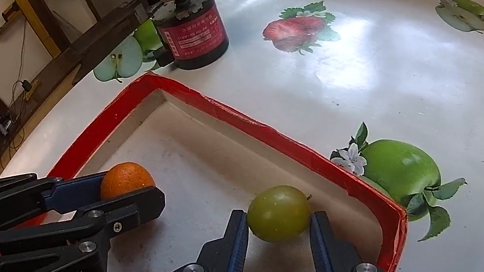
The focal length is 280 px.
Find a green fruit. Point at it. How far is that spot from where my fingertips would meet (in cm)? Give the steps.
Where the fingertips would meet: at (278, 224), depth ≈ 12.9 cm
Green fruit: at (278, 214), depth ≈ 11.4 cm
Ahead = object depth − fingertip depth = 11.4 − 12.9 = -1.5 cm
Right of the fingertips ≈ 0.0 cm
Down from the fingertips ≈ -0.8 cm
Distance = √(ahead² + right² + down²) = √((-1.5)² + 0.0² + (-0.8)²) = 1.7 cm
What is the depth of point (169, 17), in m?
0.195
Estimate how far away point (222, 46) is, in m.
0.234
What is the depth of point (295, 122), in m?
0.180
